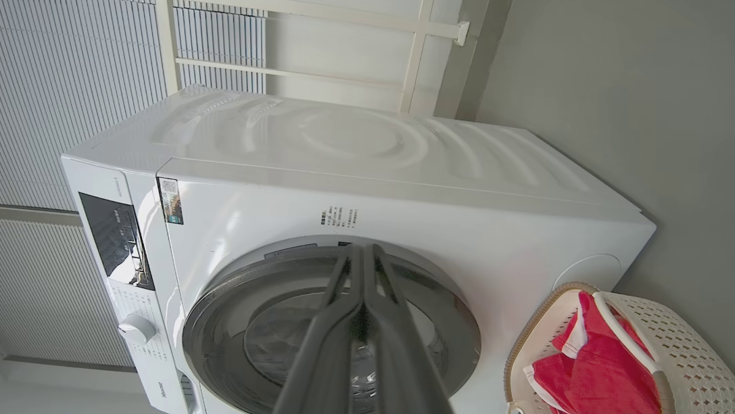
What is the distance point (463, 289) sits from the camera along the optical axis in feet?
1.657

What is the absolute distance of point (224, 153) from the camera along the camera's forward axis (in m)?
0.500

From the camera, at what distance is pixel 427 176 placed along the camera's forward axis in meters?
0.531

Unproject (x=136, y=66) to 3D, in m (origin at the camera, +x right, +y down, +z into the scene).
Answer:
(-0.913, -0.556, 1.282)

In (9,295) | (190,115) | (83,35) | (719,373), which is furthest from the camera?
(9,295)

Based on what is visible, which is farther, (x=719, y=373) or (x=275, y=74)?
(x=275, y=74)

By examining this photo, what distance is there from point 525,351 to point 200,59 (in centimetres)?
134.9

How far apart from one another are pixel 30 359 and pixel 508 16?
3.127 meters

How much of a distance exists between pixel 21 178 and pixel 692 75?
7.619 ft

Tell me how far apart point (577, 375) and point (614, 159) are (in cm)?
41.7

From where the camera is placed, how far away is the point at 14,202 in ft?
4.881

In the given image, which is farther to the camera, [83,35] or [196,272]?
[83,35]

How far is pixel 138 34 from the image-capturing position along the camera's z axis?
1233 millimetres

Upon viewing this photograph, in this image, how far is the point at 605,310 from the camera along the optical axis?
440 mm

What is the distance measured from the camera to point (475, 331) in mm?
484

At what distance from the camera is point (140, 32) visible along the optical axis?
123.2 centimetres

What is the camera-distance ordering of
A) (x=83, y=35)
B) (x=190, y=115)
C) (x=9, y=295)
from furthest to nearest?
(x=9, y=295) → (x=83, y=35) → (x=190, y=115)

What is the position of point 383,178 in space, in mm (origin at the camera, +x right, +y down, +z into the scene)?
(23, -43, 504)

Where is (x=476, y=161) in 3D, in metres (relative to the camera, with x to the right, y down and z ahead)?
(0.197, -0.082, 0.620)

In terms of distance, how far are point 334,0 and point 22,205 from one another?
69.13 inches

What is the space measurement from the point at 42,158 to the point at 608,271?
6.820 feet

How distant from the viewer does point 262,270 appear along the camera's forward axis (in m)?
0.438

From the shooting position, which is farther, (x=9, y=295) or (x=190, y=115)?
(x=9, y=295)
